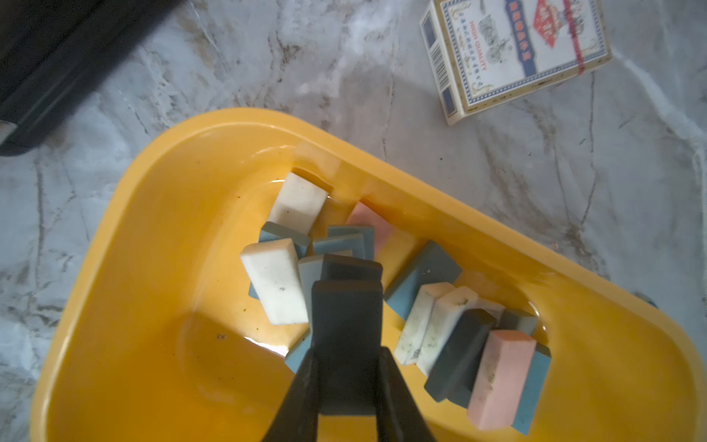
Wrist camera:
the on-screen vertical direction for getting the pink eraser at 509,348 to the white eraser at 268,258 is up
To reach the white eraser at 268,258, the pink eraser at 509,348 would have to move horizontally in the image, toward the left.
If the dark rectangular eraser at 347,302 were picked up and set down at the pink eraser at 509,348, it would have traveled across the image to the right.
